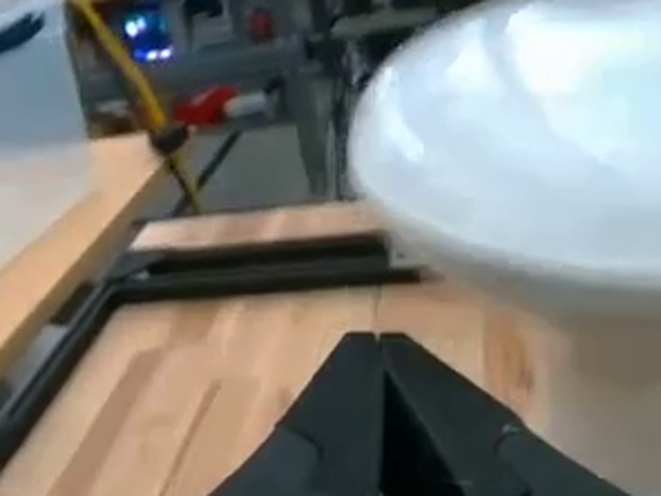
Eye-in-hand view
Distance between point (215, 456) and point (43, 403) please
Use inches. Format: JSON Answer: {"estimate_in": 7.0}
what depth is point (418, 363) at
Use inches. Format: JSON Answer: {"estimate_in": 3.6}
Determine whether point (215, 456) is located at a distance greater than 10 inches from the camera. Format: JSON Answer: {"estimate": true}
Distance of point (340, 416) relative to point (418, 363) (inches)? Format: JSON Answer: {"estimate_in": 0.8}
